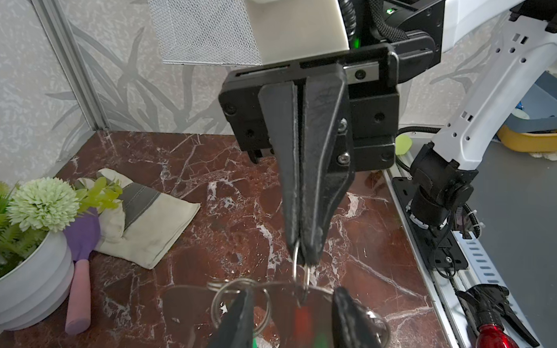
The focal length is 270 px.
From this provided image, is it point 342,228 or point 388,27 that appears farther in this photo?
point 342,228

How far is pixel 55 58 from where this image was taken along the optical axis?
0.62m

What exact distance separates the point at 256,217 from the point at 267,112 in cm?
40.1

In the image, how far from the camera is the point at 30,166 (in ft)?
1.92

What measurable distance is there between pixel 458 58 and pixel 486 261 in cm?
45.6

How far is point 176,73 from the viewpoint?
669mm

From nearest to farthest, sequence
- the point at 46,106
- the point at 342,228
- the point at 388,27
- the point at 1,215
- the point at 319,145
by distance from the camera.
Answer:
the point at 319,145 → the point at 388,27 → the point at 1,215 → the point at 342,228 → the point at 46,106

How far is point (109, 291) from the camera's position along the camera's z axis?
1.385ft

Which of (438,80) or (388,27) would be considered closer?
(388,27)

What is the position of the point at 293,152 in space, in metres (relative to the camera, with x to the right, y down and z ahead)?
(0.007, -0.009, 0.117)

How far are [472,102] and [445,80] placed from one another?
0.37 meters

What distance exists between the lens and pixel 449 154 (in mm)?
388

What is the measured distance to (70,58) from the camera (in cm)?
61.7

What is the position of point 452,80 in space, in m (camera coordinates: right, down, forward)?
(0.459, -0.230, 0.660)

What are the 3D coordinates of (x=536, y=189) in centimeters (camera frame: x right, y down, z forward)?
(57.7, 3.2, 56.7)

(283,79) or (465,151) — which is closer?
(283,79)

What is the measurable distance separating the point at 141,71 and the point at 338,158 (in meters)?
0.68

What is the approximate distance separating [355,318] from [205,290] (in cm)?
38.9

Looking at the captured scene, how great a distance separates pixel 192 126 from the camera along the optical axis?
0.77m

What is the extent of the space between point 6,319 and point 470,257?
25.99 inches

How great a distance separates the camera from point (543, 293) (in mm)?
412

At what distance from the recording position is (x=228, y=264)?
45.1 cm

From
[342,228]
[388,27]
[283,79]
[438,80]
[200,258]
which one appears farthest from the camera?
[438,80]
